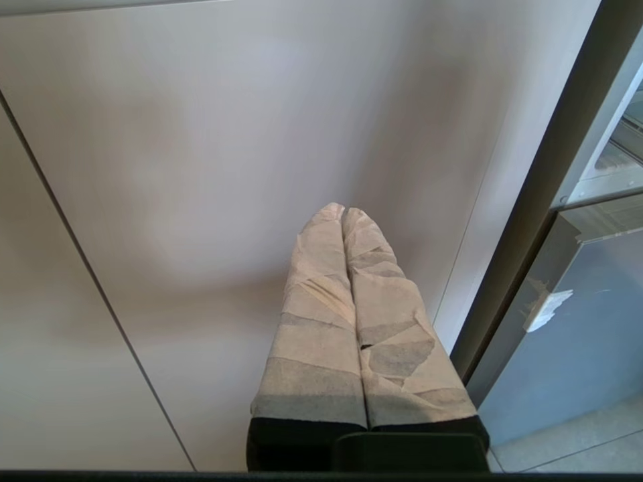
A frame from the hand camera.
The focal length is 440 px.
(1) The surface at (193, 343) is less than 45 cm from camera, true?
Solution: No.
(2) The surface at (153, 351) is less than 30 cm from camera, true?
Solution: No.
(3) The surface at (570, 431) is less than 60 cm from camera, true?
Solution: No.
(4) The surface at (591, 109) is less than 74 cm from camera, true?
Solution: Yes.
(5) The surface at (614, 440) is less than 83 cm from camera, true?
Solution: No.
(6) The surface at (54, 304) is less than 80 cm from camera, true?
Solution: Yes.
